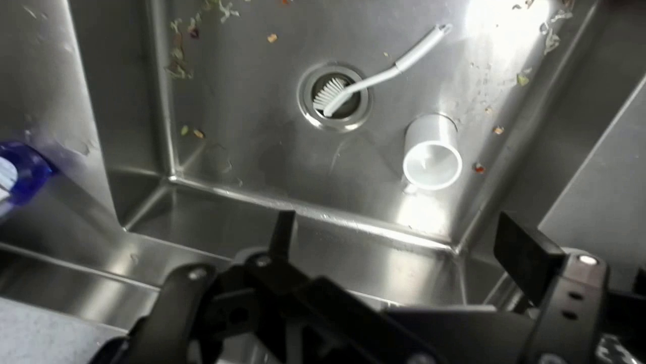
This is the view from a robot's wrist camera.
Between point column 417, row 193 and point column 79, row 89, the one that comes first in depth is point column 79, row 89.
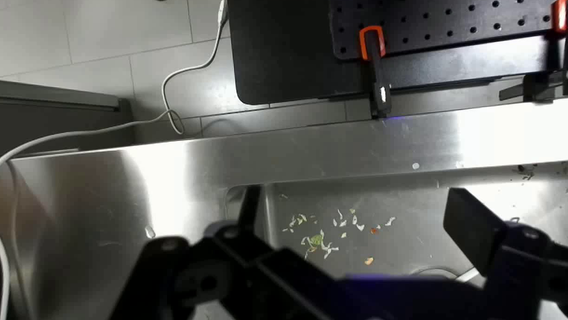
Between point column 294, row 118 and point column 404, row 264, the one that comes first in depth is point column 404, row 264.
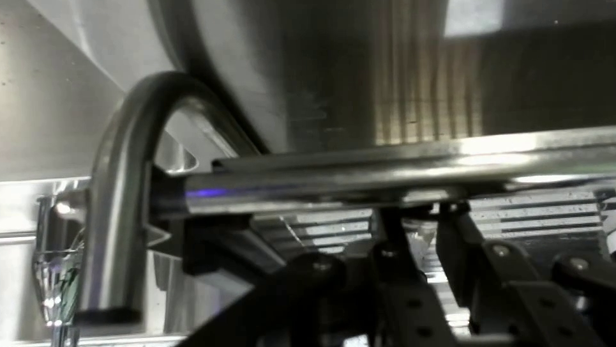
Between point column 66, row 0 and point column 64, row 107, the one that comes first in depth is point column 66, row 0.
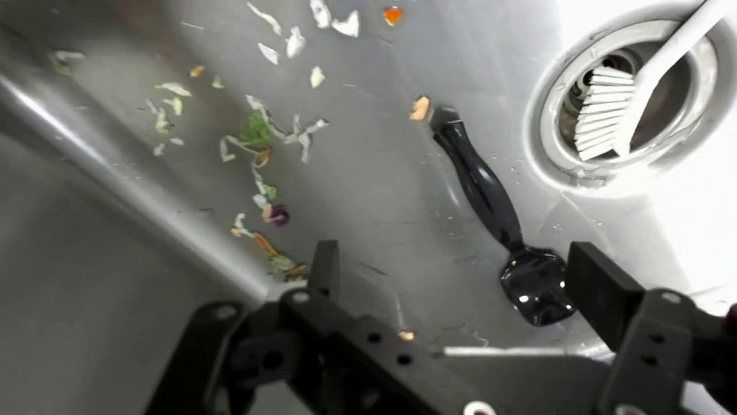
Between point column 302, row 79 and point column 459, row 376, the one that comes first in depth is point column 459, row 376.
